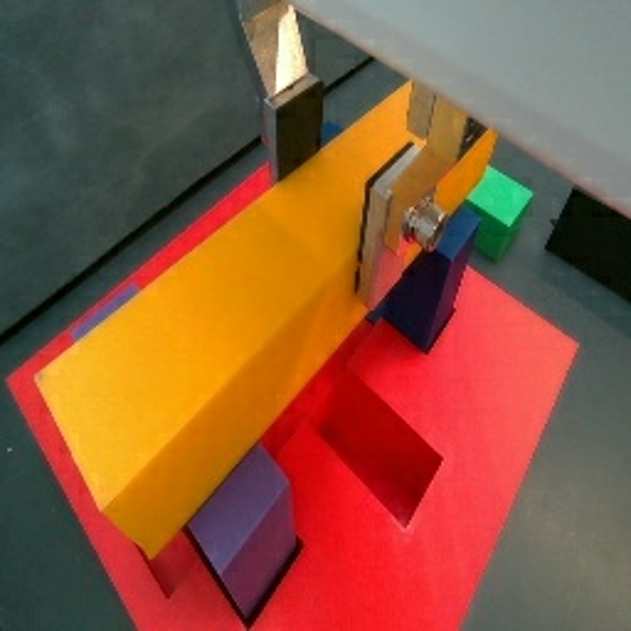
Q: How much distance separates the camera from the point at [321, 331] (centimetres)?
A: 13.1 centimetres.
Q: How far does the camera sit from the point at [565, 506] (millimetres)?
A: 230 millimetres.
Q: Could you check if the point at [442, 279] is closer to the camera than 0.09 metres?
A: No.
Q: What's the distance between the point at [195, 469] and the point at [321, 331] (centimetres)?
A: 5.1 centimetres.
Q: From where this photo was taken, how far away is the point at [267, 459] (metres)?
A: 0.131 metres.
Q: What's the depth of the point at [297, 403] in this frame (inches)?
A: 8.3 inches.
